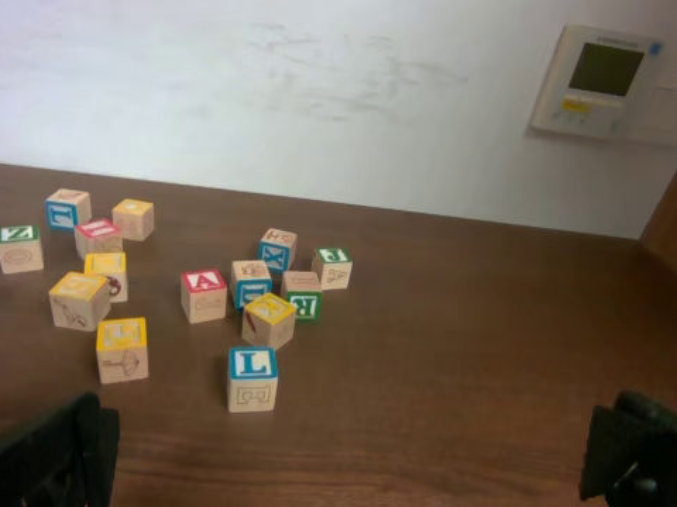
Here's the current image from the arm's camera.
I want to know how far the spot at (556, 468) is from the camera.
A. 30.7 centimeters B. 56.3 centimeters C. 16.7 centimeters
A. 30.7 centimeters
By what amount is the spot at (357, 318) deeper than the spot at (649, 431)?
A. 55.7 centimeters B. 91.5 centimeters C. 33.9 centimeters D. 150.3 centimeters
C. 33.9 centimeters
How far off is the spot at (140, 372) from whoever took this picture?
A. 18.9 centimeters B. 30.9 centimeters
B. 30.9 centimeters
